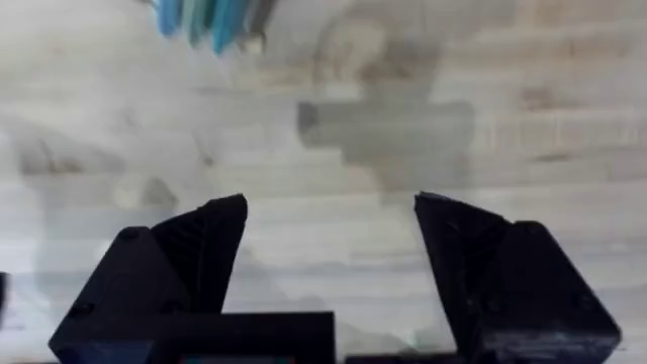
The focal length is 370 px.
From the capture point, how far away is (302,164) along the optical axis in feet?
1.470

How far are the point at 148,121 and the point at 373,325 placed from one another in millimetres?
392

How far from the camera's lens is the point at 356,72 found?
41.7 centimetres

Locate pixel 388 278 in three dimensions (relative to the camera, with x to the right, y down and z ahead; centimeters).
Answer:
(8.0, 13.4, 48.6)

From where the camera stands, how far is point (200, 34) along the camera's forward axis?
342 mm

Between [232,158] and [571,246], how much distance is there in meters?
0.437

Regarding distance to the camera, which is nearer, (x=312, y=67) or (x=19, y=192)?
(x=312, y=67)

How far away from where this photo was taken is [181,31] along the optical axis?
41.3 cm

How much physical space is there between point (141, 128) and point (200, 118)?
0.246ft

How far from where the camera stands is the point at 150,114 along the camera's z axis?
17.27 inches

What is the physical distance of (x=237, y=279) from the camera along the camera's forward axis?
495mm

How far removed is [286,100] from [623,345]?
555 millimetres

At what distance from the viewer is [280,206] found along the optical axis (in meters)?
0.464

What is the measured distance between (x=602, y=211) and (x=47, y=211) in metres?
0.698

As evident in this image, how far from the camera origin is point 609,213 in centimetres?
45.0

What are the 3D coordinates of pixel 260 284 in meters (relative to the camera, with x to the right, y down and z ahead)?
(-0.091, 0.145, 0.496)

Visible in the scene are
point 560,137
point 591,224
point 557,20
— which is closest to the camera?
point 557,20

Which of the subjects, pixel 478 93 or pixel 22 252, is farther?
pixel 22 252

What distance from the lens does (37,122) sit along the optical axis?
44.7cm

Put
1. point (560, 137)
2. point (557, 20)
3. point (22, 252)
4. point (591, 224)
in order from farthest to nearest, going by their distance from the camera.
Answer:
point (22, 252) > point (591, 224) > point (560, 137) > point (557, 20)

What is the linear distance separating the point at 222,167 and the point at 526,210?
1.231 feet

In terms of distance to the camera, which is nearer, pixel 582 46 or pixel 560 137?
pixel 582 46

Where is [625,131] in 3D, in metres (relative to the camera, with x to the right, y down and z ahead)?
(0.341, -0.051, 0.423)
